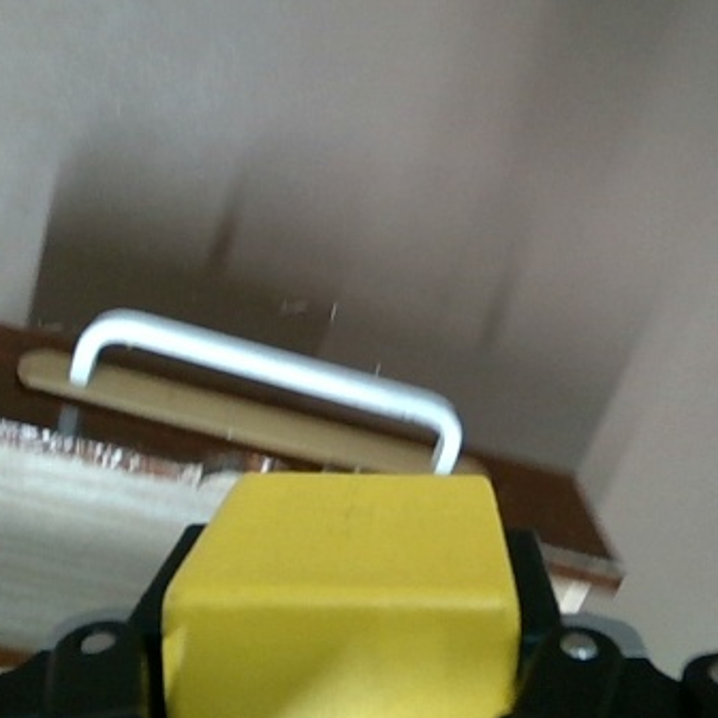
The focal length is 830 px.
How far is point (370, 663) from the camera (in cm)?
12.0
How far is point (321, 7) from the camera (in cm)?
43.7
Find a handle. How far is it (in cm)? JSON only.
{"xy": [122, 328], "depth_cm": 33.1}
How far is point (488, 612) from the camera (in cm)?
11.8
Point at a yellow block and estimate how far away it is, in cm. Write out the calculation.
Pixel: (340, 612)
Opposite edges: (165, 628), (518, 628)
Apparent span = 518 − 165 = 353 px
Real span ≈ 5.0 cm
Distance from the camera = focal length × real span / apparent span = 830 × 5.0 / 353 = 11.8 cm
